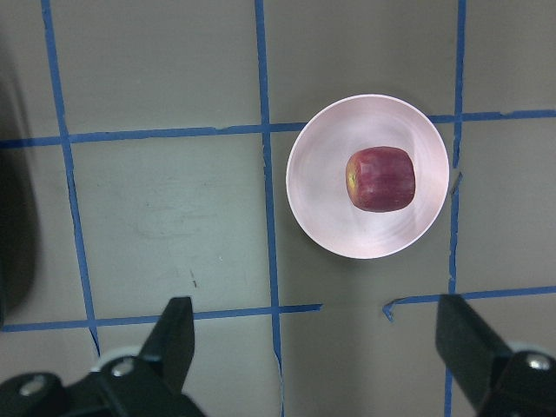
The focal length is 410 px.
apple position in the image	381,179
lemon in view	No
real distance the spot at 382,16 to the spot at 181,357	46.3 cm
